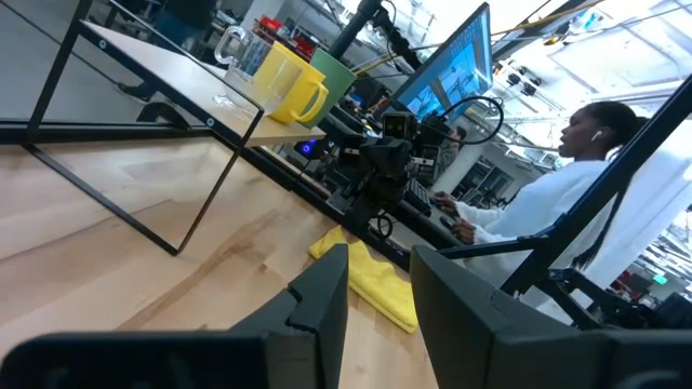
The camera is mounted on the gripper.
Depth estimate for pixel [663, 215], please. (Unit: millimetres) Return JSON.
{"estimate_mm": 3107}

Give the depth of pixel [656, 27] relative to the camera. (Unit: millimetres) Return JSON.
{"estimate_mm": 3249}

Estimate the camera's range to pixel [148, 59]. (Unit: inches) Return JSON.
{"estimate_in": 14.1}

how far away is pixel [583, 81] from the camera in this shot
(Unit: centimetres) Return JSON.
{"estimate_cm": 437.9}

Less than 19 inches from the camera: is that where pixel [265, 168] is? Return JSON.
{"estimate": false}

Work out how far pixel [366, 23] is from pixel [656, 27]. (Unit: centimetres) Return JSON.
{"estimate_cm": 375.4}

